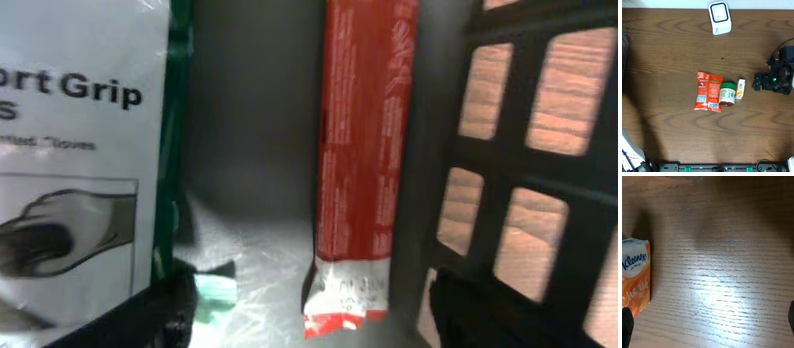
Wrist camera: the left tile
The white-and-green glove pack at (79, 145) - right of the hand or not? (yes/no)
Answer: No.
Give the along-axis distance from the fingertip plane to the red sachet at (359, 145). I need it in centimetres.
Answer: 2.1 cm.
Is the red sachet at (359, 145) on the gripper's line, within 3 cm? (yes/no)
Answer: No.
